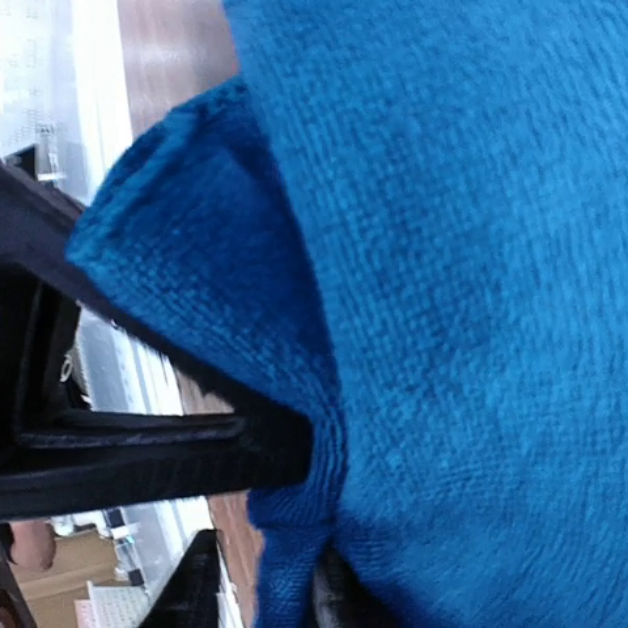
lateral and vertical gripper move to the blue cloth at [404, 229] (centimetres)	right 2, up 8
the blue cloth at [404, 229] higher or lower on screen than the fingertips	higher
